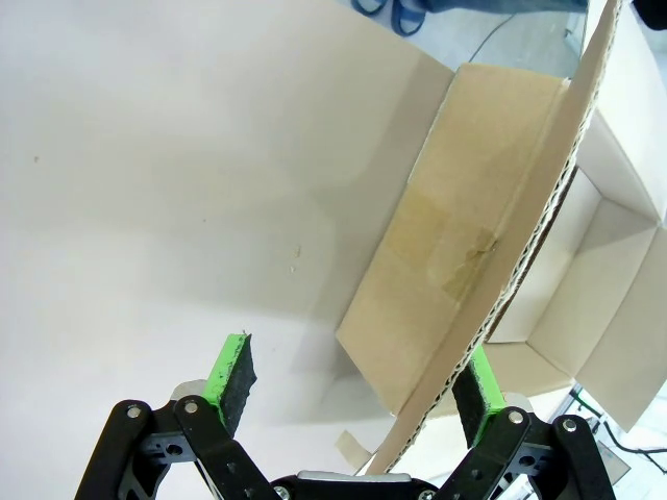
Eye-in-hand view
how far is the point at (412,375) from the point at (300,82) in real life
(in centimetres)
~20.3 centimeters
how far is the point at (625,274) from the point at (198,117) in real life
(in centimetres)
~51.5 centimeters
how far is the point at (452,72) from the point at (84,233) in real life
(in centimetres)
~28.9 centimeters
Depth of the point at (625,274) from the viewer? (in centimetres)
About 39.5 centimeters.
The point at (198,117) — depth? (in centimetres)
Its depth is about 20.7 centimeters.
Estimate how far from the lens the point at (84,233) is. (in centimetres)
About 20.4 centimeters from the camera.
